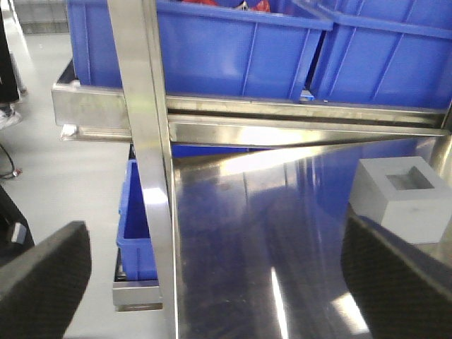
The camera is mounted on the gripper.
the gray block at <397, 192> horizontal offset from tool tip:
222 millimetres right
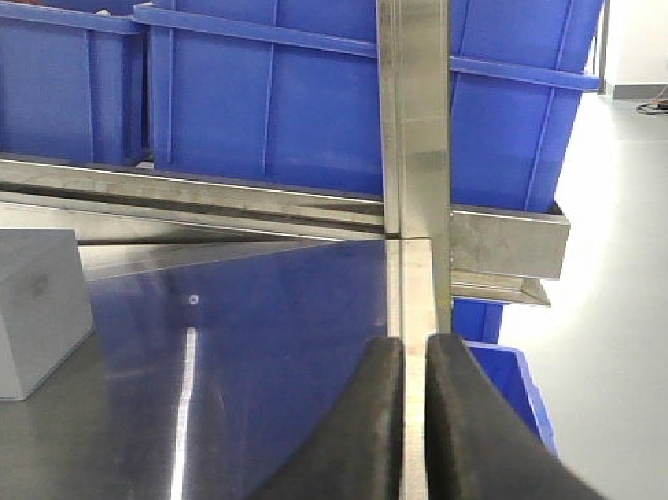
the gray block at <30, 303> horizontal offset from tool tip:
237 millimetres left
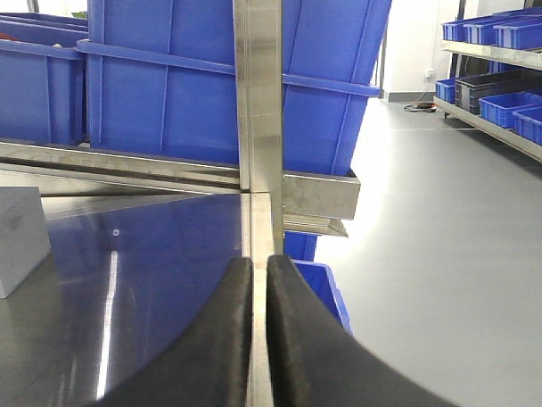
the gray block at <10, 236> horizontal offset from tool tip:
236 millimetres left
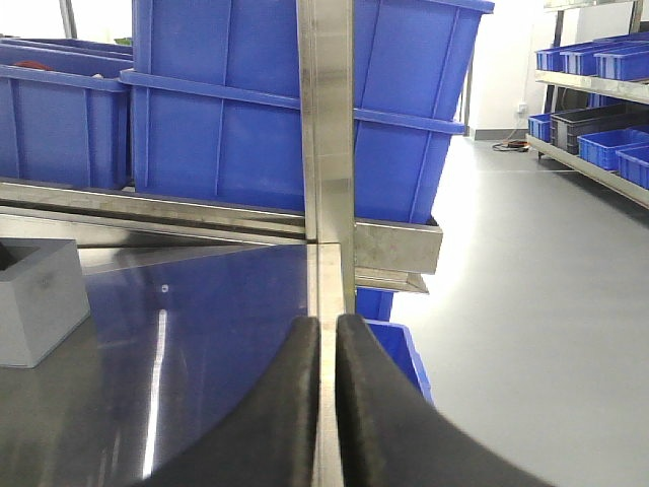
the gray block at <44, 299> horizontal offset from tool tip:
236 millimetres left
